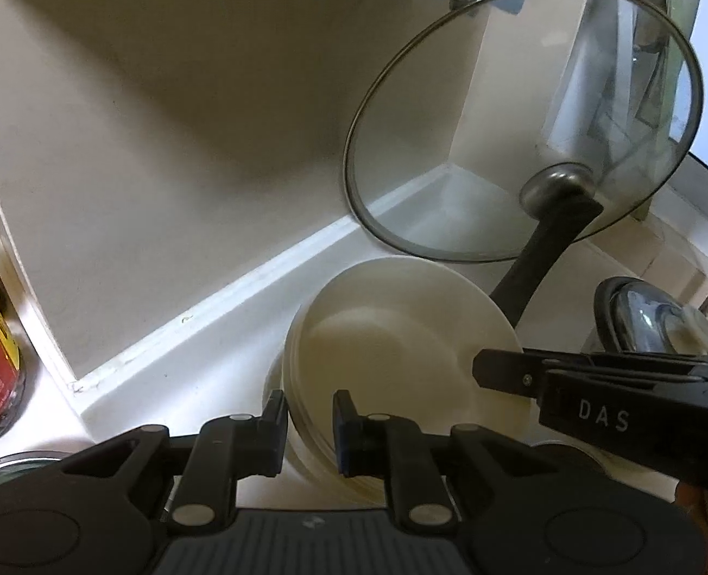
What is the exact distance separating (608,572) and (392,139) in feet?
1.190

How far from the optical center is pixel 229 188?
0.218 meters

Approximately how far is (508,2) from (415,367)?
224mm

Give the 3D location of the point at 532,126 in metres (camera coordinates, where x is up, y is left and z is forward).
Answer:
(0.194, -0.221, 0.431)

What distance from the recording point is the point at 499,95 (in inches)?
17.20

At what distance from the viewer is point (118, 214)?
0.532 feet

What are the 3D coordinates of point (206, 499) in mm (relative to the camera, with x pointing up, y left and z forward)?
(-37, 25, 60)

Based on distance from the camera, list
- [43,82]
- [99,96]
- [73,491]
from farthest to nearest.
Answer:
[99,96], [43,82], [73,491]

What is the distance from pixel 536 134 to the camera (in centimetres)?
43.3

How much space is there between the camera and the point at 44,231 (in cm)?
13.2

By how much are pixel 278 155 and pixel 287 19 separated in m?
0.086

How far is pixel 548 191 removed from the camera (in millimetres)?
276

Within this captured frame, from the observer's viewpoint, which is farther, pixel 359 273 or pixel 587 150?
pixel 587 150

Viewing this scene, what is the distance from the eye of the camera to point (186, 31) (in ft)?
0.449

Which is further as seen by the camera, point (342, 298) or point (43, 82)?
point (342, 298)

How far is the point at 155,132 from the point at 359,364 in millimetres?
146

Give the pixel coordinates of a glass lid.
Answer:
[513, 136]

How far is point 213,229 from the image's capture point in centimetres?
22.5
